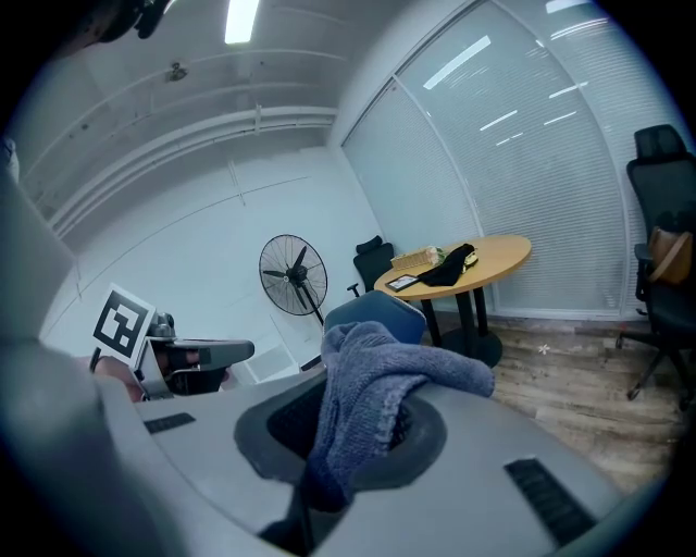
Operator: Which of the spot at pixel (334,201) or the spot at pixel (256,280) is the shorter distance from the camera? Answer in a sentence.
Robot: The nearer one is the spot at pixel (256,280).
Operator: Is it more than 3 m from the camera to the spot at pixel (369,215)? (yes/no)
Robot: no
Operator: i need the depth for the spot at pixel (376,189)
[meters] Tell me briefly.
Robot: 1.70 m, roughly.
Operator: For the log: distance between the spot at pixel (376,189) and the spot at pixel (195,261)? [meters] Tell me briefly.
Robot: Approximately 2.08 m.
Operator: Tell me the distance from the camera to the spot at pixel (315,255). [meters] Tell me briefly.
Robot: About 1.28 m.
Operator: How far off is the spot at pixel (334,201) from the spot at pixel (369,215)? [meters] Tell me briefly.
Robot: About 0.47 m, straight-line.
